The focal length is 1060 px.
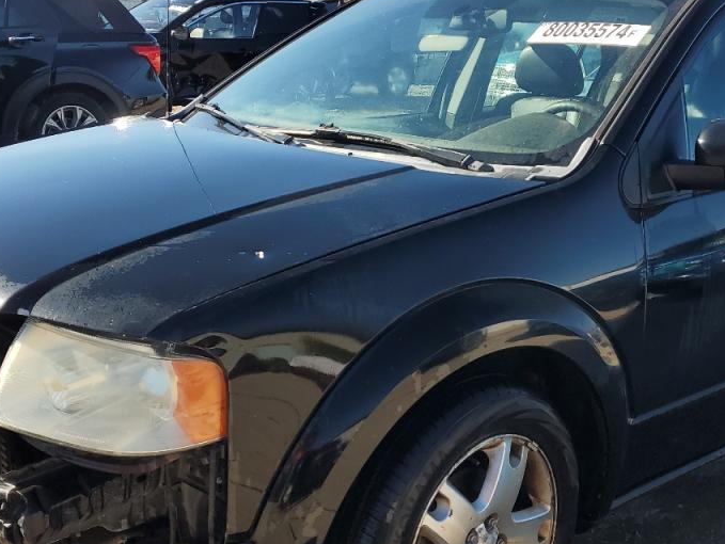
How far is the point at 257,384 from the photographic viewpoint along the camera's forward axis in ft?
6.81

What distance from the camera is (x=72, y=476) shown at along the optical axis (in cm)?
208

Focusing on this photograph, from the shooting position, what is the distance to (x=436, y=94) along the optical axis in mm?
3273

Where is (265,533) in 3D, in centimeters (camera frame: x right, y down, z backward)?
(-20, 53, -213)

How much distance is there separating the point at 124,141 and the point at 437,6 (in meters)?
1.17

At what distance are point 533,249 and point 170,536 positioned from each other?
1.06 meters

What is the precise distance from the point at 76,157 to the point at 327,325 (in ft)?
3.80

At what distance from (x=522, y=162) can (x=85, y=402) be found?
1335 mm

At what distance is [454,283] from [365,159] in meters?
0.60

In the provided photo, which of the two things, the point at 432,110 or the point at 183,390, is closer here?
the point at 183,390

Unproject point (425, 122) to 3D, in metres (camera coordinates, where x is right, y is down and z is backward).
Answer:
(0.19, -0.44, -3.13)

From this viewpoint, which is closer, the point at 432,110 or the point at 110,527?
the point at 110,527

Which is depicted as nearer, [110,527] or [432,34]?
[110,527]

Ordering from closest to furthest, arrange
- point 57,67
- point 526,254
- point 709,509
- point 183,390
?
point 183,390, point 526,254, point 709,509, point 57,67

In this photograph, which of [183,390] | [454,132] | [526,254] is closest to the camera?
[183,390]

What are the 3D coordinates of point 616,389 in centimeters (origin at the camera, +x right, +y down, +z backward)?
(66, 31, -274)

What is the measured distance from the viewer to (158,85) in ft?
30.2

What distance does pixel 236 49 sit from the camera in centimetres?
1330

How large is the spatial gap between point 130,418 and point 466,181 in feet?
3.48

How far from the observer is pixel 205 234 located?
2295 mm

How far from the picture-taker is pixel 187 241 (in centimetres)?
226

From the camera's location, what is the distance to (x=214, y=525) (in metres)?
2.11

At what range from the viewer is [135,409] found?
2019 millimetres
